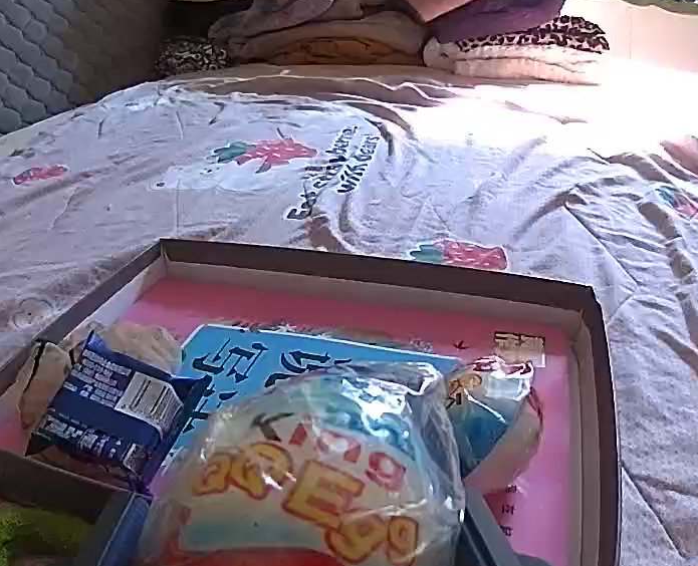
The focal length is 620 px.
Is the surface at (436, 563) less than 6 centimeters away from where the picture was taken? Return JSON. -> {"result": false}
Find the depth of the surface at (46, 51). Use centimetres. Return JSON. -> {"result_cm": 100.8}
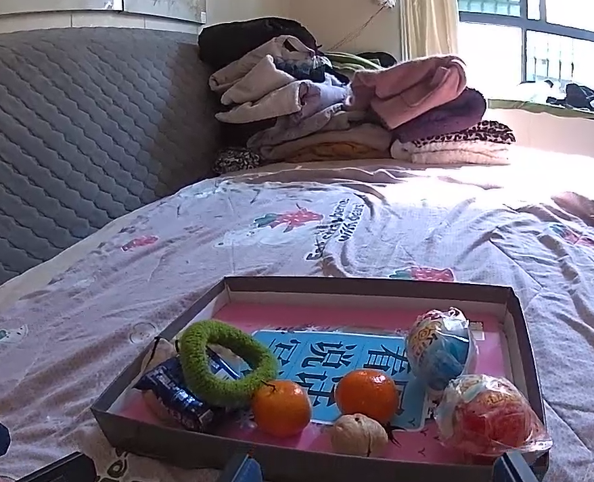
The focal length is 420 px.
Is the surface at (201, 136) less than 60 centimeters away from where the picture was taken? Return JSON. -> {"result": false}
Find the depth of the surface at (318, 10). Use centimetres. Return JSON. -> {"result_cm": 260.5}
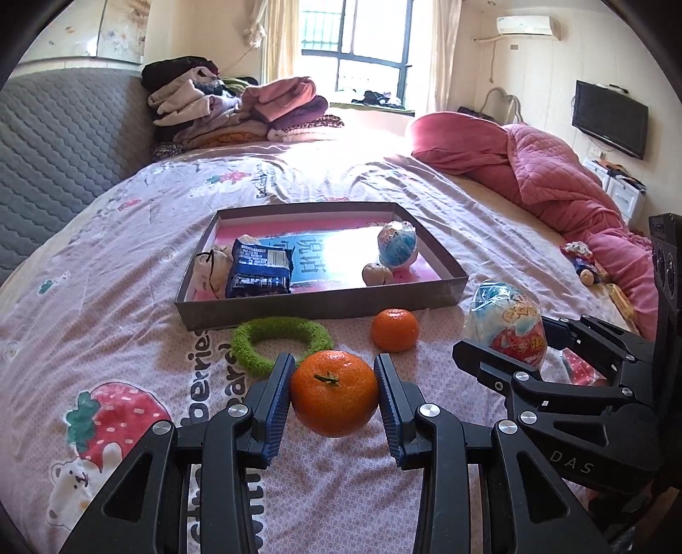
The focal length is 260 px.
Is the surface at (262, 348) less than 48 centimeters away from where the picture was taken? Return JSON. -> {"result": true}
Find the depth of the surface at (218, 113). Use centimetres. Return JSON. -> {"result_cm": 96.9}
